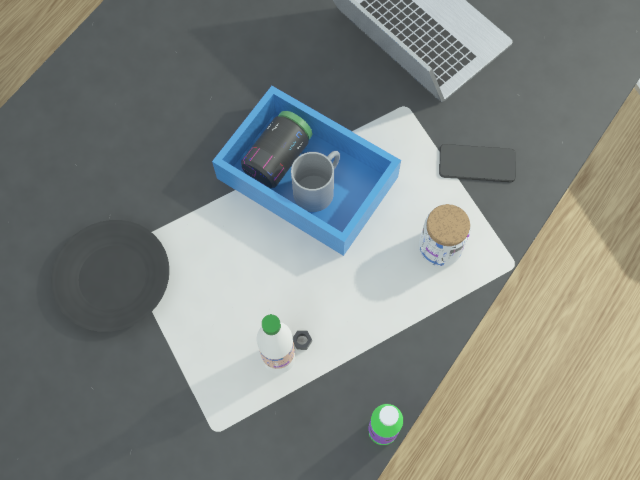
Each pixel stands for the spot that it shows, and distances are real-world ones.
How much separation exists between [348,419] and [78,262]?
591 millimetres

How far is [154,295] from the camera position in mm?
1546

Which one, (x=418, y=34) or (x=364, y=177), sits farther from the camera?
(x=418, y=34)

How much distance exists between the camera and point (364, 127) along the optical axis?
168.8cm

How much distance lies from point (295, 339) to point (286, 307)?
0.231ft

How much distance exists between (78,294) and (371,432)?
0.604 meters

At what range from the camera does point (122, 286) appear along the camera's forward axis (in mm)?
1564

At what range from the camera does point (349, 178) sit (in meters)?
1.643

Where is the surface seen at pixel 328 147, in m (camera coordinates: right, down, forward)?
(0.017, -0.186, 1.669)

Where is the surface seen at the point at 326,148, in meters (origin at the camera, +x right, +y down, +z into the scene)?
(0.013, -0.184, 1.668)

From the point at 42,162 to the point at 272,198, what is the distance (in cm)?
48.9

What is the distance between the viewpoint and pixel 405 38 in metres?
1.751

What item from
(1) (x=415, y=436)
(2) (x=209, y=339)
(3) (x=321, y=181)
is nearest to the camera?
(2) (x=209, y=339)

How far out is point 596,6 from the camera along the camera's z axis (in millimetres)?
1791

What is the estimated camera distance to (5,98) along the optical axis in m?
2.712

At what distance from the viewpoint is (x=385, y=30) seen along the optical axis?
1.545 meters

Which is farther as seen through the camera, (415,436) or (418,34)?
(415,436)
